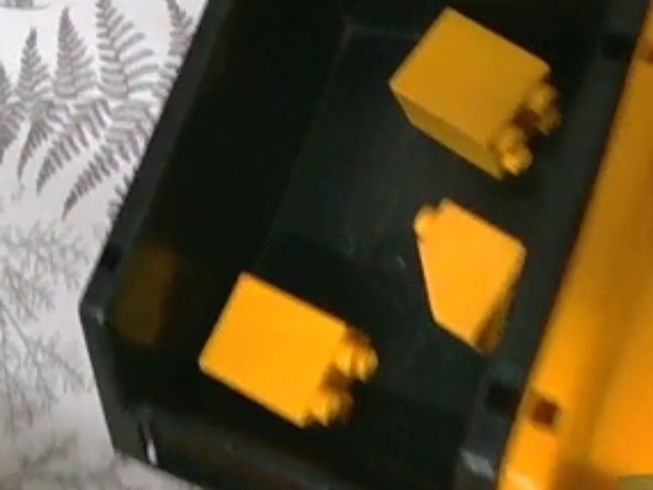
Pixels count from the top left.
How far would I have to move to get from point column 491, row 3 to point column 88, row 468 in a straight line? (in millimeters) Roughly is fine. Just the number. 210
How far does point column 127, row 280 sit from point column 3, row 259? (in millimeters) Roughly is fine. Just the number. 131
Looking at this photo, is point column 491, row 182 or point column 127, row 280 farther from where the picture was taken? point column 491, row 182
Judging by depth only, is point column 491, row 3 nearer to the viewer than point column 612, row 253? No.
